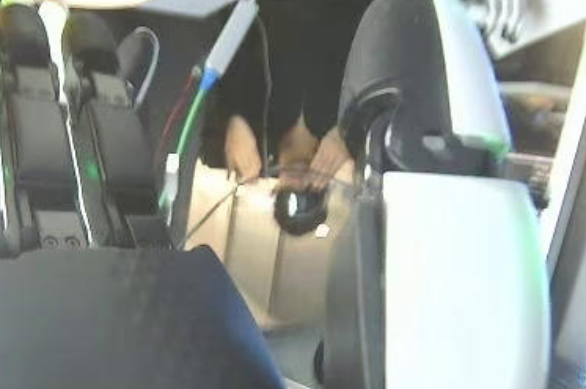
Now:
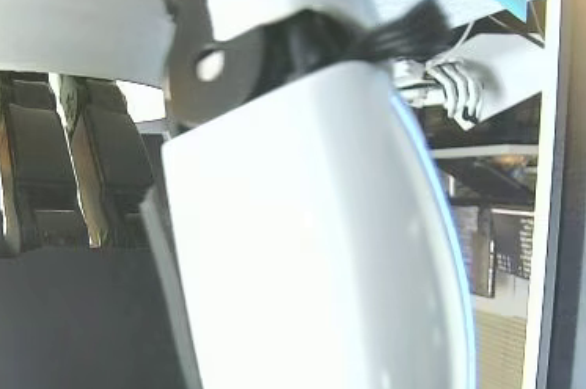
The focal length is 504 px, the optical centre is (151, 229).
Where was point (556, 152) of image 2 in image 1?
out of view
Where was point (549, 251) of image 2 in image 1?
[578, 148]
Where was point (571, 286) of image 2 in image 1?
out of view
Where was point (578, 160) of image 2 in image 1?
out of view
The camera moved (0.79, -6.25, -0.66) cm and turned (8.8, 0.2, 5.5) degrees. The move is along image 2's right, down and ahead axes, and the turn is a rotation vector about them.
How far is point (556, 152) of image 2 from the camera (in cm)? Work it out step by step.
In image 1: out of view, so can't triangulate
Depth by eye ≈ 44.1 cm
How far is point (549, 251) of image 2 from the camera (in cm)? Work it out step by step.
In image 1: (578, 148)
Lens distortion: too large to triangulate
Depth by eye ≈ 44.5 cm
